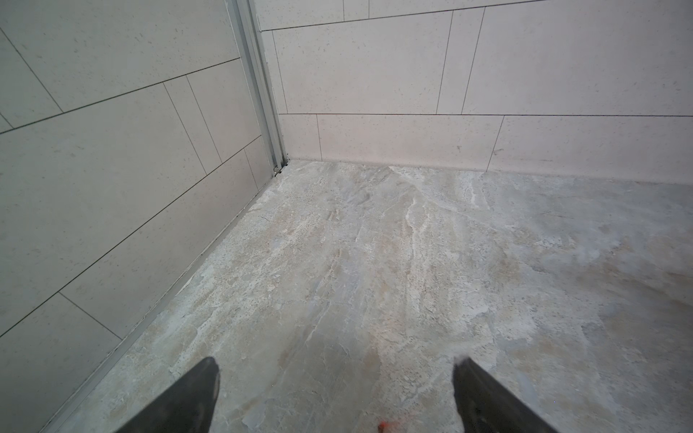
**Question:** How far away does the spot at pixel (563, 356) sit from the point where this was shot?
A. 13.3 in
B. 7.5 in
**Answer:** B

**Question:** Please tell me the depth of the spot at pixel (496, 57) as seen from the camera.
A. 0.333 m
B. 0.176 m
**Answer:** A

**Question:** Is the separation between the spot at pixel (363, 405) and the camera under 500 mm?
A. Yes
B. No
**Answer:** A

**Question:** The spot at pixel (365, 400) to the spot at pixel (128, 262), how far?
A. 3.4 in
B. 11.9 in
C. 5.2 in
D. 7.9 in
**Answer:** B

